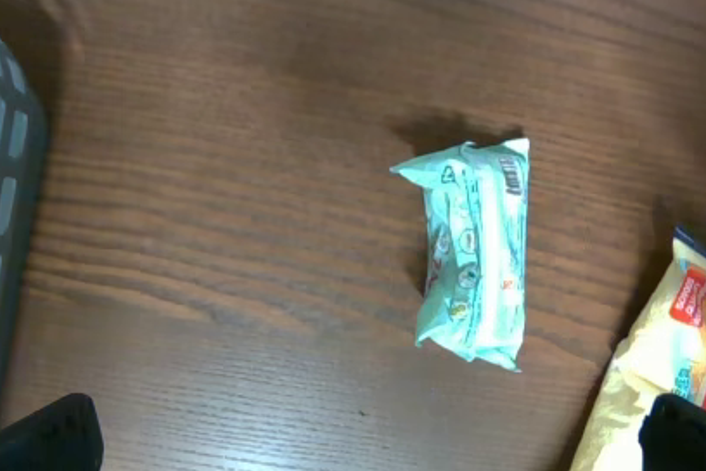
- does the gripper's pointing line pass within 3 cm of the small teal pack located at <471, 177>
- no
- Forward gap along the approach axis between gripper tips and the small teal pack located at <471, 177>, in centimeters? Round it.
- approx. 19 cm
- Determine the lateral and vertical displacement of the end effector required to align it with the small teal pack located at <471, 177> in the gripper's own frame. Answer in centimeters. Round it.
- 5 cm to the right, then 3 cm down
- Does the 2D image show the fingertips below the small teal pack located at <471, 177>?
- yes
